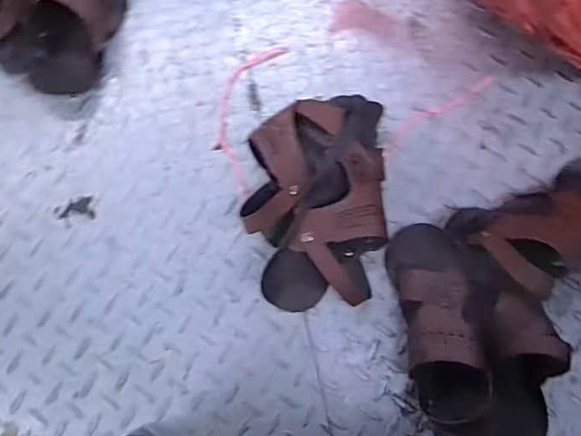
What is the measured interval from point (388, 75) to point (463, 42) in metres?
0.117

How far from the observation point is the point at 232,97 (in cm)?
73.6

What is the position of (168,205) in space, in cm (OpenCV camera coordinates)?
(-15.9, -1.6, 69.9)

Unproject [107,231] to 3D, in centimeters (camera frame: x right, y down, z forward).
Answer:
(-23.6, 1.8, 69.1)

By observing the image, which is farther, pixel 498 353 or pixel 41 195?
pixel 41 195

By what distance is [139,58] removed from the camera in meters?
0.755

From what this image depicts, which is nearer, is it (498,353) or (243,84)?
(498,353)

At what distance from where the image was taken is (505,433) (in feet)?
1.914

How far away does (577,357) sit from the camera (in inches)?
25.88

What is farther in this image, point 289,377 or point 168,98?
point 168,98

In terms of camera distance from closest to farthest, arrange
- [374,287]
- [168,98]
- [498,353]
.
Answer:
[498,353], [374,287], [168,98]

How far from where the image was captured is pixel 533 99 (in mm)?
727

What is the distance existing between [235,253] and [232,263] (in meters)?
0.014

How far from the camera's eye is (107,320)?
2.161ft

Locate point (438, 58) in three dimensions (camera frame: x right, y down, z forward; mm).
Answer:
(209, -224, 749)

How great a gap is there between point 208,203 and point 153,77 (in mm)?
200

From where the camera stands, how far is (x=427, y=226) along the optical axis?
66.0 cm

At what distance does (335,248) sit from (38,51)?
47.8 cm

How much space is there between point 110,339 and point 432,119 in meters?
0.510

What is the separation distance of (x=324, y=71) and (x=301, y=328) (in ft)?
1.170

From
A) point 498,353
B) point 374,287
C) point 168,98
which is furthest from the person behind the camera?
point 168,98

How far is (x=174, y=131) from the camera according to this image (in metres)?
0.729

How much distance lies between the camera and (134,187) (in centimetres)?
70.8
